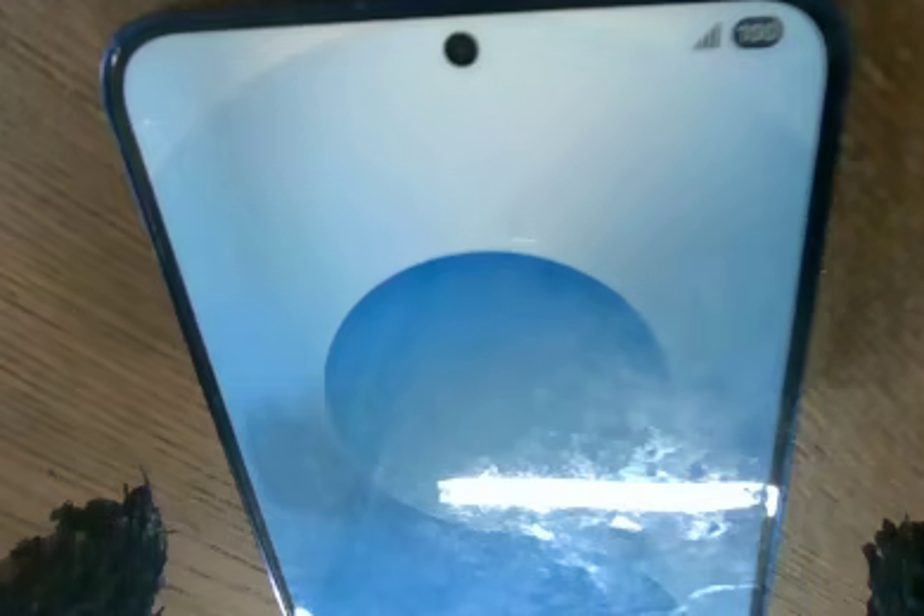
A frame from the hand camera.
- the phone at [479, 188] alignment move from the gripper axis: left by 0.005 m / up by 0.044 m
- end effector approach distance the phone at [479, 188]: 0.013 m
